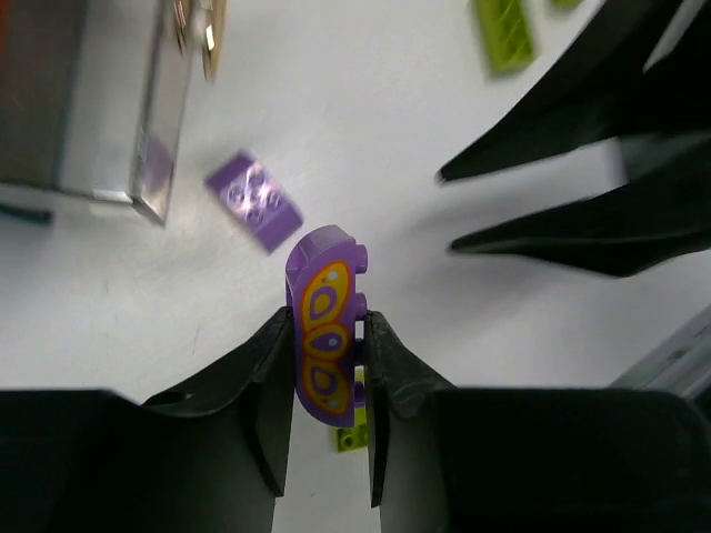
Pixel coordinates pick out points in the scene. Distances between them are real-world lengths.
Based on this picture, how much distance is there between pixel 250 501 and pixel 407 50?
0.310 metres

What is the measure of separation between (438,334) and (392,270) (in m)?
0.057

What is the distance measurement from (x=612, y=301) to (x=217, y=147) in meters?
0.322

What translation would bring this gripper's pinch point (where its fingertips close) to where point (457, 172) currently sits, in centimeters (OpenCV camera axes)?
(5.6, -6.2, 5.3)

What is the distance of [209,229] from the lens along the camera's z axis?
273mm

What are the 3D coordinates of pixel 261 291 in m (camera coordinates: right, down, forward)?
(-0.055, 0.013, 0.281)

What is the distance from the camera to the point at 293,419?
0.285 metres

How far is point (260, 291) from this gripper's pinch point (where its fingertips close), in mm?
141

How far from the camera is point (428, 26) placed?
312 mm

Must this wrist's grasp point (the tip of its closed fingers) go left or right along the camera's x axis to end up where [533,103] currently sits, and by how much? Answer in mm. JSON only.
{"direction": "right", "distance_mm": 76}

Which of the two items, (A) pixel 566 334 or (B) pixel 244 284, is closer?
(B) pixel 244 284

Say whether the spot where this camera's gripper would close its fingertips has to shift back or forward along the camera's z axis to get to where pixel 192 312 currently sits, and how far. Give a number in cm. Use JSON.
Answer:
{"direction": "forward", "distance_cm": 12.1}

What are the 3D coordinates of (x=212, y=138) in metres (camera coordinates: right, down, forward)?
(-0.085, -0.084, 0.274)

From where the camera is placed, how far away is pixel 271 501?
97 millimetres

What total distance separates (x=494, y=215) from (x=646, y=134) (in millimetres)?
150

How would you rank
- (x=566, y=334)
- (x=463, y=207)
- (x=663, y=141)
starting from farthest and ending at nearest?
(x=566, y=334) → (x=463, y=207) → (x=663, y=141)

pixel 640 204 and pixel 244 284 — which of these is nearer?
pixel 640 204

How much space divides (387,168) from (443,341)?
0.422ft

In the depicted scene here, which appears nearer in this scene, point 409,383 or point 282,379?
point 409,383

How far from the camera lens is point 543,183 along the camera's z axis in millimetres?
334

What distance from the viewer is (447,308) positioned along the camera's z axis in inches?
12.31

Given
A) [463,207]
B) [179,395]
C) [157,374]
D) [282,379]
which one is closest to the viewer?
[179,395]

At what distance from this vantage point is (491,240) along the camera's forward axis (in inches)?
7.15

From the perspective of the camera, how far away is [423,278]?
308 mm

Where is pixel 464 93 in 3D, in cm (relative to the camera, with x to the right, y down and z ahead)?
(8.6, -13.0, 31.8)

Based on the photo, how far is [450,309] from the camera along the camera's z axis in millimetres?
313

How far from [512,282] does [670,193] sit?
0.207m
